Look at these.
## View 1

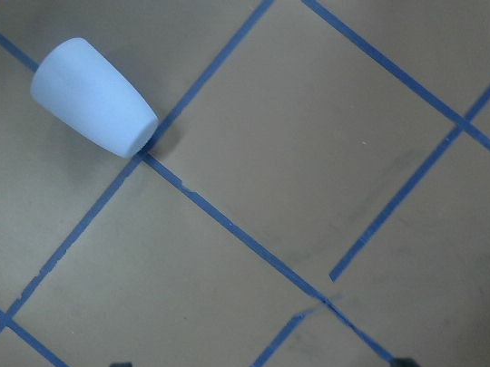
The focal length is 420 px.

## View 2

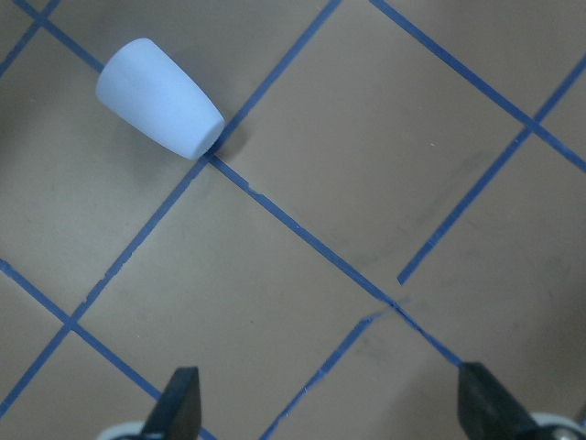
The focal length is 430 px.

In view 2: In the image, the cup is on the left.
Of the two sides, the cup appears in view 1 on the left.
